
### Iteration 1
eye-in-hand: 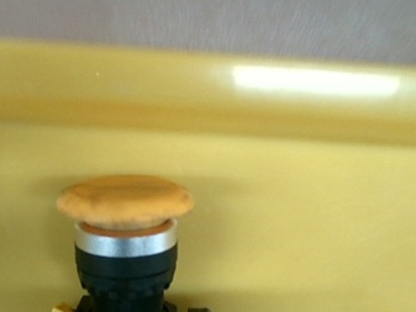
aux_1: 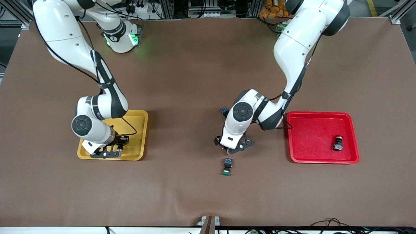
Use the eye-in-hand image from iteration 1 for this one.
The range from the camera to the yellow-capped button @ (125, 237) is 12.9 centimeters.

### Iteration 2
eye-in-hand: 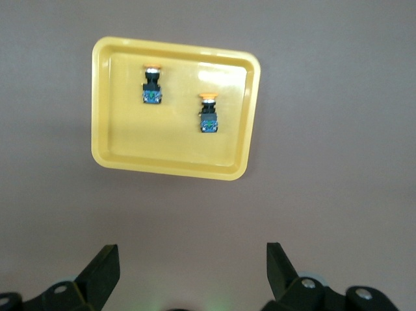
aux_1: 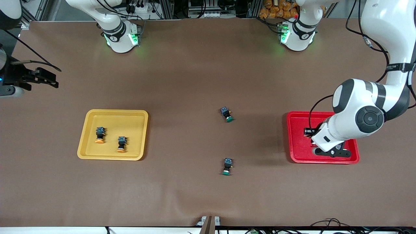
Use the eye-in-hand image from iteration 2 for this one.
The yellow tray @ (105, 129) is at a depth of 54.0 centimeters.
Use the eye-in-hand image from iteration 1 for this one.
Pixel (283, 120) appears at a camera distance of 14.3 centimeters.

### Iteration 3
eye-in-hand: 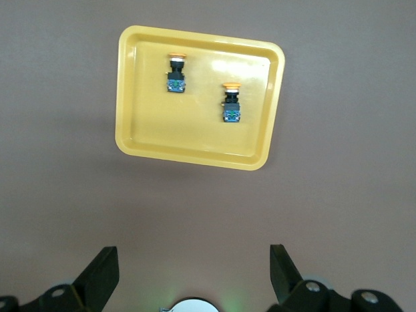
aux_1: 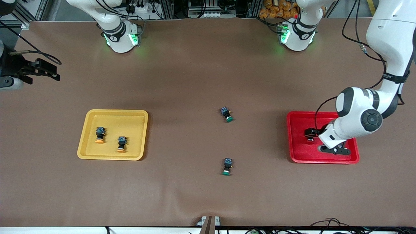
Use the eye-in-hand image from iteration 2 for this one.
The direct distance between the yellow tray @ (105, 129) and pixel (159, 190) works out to 18.0 centimeters.
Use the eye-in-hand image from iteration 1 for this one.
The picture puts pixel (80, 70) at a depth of 12.6 centimeters.
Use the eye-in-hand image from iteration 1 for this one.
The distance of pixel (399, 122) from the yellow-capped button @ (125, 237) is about 8.6 centimeters.
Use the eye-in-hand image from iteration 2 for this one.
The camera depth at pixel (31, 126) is 54.6 centimeters.
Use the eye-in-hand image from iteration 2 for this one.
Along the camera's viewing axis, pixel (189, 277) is 62.8 centimeters out.
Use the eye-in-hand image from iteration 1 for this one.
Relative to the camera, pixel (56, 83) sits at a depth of 12.6 centimeters.
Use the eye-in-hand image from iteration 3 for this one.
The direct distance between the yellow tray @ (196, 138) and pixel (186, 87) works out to 11.1 centimeters.
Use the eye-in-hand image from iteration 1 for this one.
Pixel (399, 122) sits 14.5 centimeters from the camera.
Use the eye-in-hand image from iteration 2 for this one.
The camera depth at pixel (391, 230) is 59.6 centimeters.
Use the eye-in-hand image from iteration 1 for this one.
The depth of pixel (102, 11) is 14.5 centimeters.
